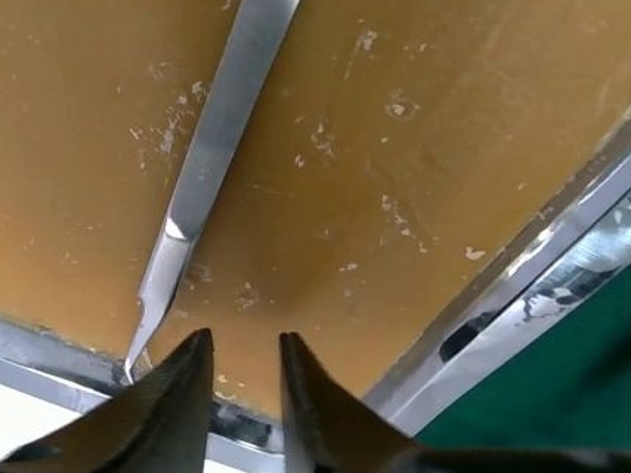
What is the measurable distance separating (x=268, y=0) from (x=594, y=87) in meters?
0.065

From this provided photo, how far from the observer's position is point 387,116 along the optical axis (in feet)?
0.402

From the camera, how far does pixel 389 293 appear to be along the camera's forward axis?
14.9cm

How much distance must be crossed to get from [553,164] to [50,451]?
0.360ft

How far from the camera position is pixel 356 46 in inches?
4.51

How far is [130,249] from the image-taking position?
14.4cm

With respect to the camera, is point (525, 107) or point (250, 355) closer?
point (525, 107)

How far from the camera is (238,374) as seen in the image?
0.552ft

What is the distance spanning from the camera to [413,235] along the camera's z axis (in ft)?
0.455

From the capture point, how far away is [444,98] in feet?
0.393

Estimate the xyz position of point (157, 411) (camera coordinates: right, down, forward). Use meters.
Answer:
(-0.025, 0.027, 0.088)

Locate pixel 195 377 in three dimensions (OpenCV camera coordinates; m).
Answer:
(-0.026, 0.030, 0.122)

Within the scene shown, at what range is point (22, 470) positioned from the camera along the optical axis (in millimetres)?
59

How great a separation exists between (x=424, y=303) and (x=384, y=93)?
5.7 cm

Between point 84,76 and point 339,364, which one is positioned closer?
point 84,76

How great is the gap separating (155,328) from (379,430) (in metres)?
0.091

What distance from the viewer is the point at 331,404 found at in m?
0.093

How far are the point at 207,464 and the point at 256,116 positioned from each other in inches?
5.40

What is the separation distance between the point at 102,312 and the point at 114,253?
0.86 inches

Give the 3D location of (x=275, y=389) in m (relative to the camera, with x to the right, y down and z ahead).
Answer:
(-0.012, 0.046, 0.172)

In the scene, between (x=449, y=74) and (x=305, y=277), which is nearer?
(x=449, y=74)
